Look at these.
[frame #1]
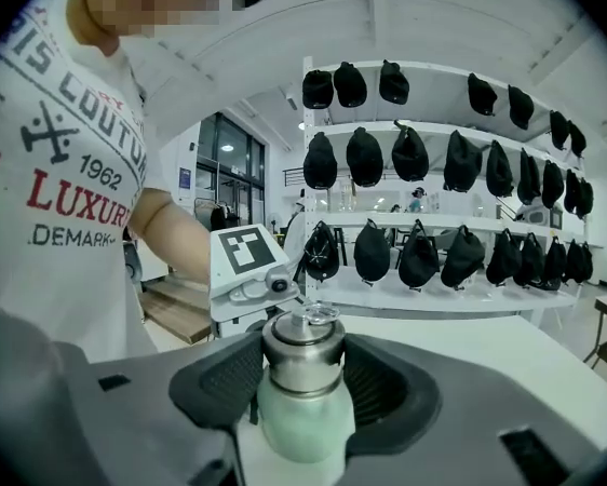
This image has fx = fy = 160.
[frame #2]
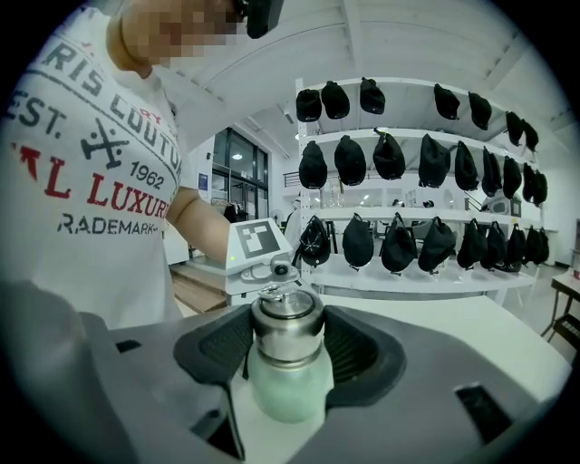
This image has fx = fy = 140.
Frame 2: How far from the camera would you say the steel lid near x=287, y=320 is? I'd say 9 cm.
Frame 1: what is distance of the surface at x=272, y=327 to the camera Approximately 10 cm.
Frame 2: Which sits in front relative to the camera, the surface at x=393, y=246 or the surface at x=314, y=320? The nearer one is the surface at x=314, y=320.
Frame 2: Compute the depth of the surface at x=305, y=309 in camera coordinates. The depth is 9 cm.
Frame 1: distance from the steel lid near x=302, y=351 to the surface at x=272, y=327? 3 cm or so.
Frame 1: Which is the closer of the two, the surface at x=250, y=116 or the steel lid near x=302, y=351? Pretty sure it's the steel lid near x=302, y=351.
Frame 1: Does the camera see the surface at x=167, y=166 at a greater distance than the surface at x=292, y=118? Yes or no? No.
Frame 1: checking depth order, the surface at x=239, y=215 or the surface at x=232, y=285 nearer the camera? It looks like the surface at x=232, y=285 is nearer.
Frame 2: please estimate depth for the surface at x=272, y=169 Maybe 578 cm.
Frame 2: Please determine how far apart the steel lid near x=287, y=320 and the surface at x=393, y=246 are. I'd say 63 cm.
